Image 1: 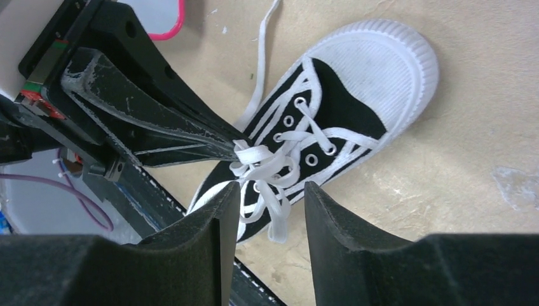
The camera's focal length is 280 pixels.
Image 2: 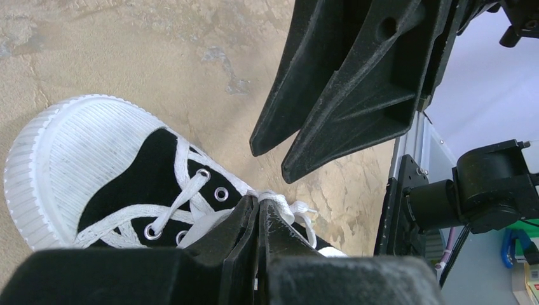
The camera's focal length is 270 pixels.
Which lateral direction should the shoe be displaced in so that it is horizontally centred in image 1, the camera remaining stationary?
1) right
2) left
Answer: 2
